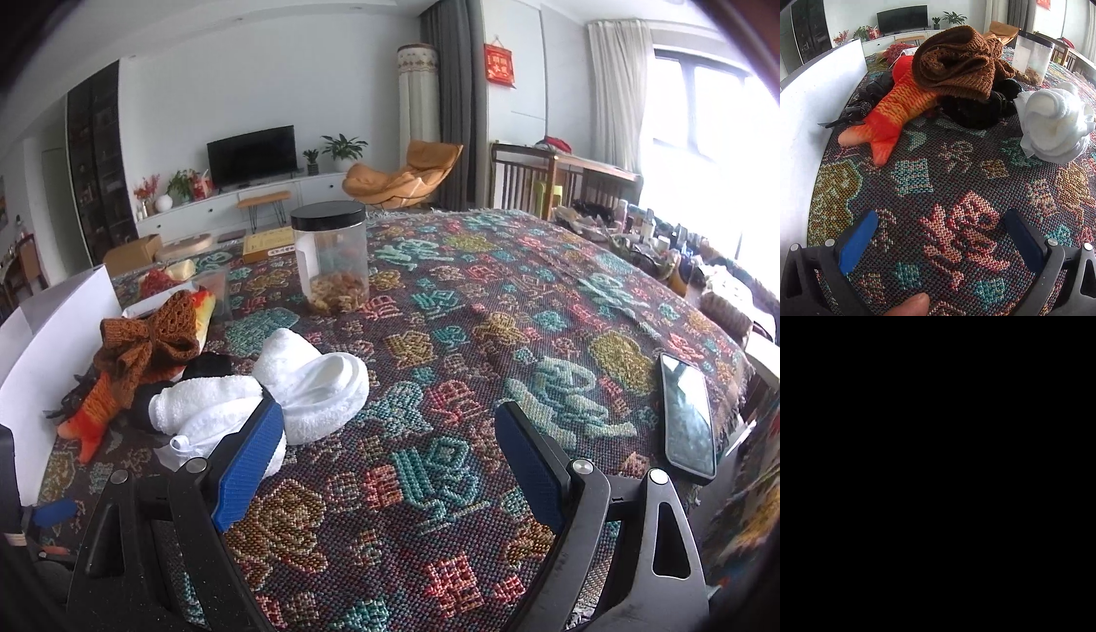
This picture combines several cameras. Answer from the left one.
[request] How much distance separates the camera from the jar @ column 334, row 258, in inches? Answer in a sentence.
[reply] The jar @ column 334, row 258 lies at roughly 12.5 in from the camera.
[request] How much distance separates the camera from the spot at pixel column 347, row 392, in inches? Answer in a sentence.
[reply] The spot at pixel column 347, row 392 lies at roughly 7.5 in from the camera.
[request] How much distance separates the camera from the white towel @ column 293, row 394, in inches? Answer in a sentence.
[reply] The white towel @ column 293, row 394 lies at roughly 7.2 in from the camera.
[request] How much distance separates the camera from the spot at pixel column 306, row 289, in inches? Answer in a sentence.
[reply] The spot at pixel column 306, row 289 lies at roughly 13.7 in from the camera.
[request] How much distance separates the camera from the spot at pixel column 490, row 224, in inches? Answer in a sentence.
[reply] The spot at pixel column 490, row 224 lies at roughly 25.4 in from the camera.
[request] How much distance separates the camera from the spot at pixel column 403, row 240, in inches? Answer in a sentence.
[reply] The spot at pixel column 403, row 240 lies at roughly 22.0 in from the camera.
